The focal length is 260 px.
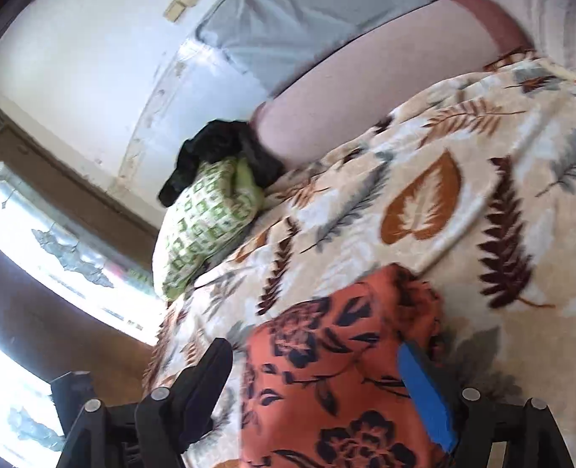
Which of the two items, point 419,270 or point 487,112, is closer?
point 419,270

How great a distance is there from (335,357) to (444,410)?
0.114m

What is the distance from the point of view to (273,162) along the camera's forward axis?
25.46 inches

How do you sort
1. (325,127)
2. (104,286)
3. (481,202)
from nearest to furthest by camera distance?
(481,202) → (325,127) → (104,286)

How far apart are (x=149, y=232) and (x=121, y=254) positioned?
0.211 metres

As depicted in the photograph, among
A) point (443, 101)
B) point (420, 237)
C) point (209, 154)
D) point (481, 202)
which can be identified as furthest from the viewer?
point (209, 154)

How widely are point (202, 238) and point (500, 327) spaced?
673mm

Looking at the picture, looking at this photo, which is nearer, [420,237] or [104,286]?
[420,237]

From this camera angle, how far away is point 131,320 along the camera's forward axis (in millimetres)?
1062

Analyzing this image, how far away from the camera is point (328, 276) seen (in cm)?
38.1

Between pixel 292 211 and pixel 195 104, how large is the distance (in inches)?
25.37

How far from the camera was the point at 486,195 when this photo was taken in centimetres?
23.8

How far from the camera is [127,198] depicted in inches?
49.48

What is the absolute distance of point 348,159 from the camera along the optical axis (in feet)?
1.765

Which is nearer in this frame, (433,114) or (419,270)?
(419,270)

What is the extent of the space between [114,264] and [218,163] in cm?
85.1

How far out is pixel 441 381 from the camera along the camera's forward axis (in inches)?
2.57

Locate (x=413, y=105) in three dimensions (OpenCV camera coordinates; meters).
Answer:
(0.242, -0.271, 0.435)

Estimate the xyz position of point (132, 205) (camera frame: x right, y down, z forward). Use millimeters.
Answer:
(-872, -184, 1267)

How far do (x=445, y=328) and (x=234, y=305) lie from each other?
43.5cm

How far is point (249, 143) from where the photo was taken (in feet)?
2.210

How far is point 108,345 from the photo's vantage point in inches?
35.86

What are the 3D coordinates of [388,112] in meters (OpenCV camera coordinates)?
(0.206, -0.267, 0.484)
